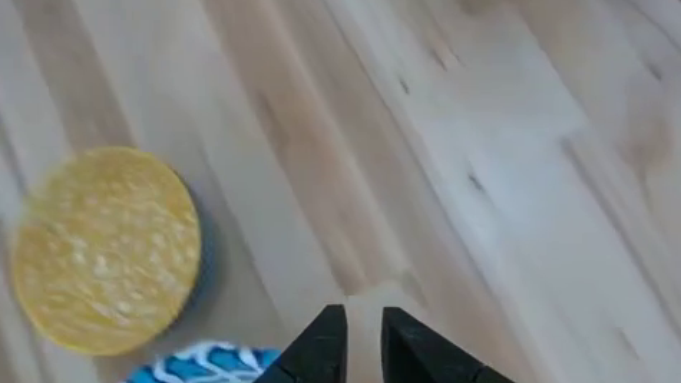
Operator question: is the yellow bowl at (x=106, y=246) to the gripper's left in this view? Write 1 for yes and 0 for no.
1

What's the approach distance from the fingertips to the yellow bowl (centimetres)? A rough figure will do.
Roughly 18 cm ahead of the tips.

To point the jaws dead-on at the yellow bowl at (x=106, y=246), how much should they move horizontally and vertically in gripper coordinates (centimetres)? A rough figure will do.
Shift 15 cm to the left and 5 cm down.

